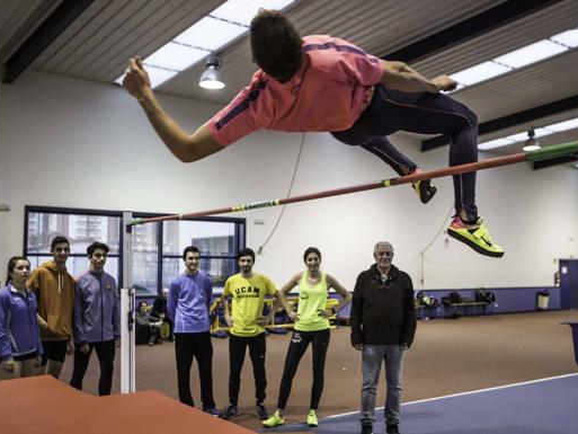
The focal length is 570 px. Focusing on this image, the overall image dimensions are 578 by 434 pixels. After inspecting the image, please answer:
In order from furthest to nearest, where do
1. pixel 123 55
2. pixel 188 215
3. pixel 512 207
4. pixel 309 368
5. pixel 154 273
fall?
1. pixel 512 207
2. pixel 154 273
3. pixel 123 55
4. pixel 309 368
5. pixel 188 215

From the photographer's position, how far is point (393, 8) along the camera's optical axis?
25.6 feet

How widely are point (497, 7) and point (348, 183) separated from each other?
228 inches

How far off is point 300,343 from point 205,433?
207cm

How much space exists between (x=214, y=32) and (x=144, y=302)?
467cm

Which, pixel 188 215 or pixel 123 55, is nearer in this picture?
pixel 188 215

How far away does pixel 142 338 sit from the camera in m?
9.14

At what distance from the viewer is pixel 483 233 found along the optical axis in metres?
2.50

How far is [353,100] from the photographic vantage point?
2.03 m

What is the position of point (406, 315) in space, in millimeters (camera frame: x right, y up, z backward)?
(844, -706, -4087)

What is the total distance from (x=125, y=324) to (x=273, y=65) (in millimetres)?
3214

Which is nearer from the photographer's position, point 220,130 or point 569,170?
point 220,130

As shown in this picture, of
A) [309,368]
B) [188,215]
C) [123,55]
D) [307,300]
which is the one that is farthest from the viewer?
[123,55]

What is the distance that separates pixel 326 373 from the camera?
653cm

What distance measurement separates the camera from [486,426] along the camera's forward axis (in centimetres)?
416

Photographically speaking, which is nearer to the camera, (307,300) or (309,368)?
(307,300)

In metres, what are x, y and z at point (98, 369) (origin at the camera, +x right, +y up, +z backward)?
(-2.32, -1.85, -6.92)

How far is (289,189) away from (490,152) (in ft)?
22.9

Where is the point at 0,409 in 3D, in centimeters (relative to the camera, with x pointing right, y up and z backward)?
(-152, -101, -299)

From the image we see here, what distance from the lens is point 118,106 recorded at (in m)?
10.1

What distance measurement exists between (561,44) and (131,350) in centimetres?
821

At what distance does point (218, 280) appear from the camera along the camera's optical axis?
1173 cm

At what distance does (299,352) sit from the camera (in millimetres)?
4594
